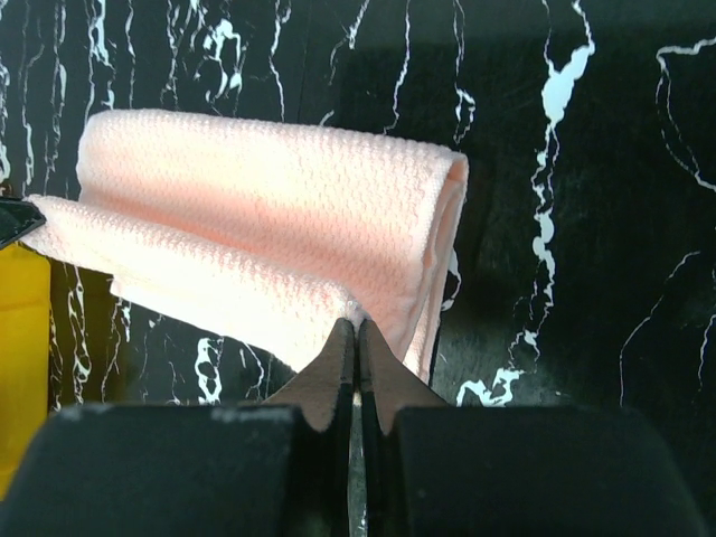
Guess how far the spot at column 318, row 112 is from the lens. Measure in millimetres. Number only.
222
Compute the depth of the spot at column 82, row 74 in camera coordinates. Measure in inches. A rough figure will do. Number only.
13
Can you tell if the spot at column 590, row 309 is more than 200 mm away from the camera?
no
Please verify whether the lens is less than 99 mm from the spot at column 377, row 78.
no
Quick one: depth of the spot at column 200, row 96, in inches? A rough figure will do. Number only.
10
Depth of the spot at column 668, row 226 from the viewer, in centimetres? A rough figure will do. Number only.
15
